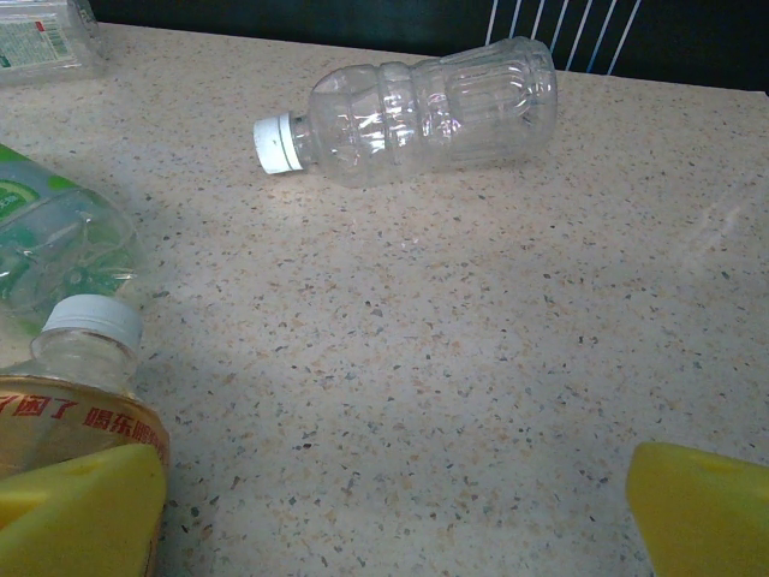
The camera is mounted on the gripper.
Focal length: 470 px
**Question:** Which gripper side, right or left, should face away from the white cap at (96, 317) for a sideways push, as the camera sees it?
**Answer:** right

**Question:** If one arm comes in from the left edge of the photo and another from the right, which arm is farther from the green-labelled bottle at (48, 239), right or left?
**Answer:** right

**Question:** A vertical line starts at the photo's centre and slides sideways. To cross the white cap at (96, 317) before reaching a side edge, which way should it slide, left or right?
**Answer:** left

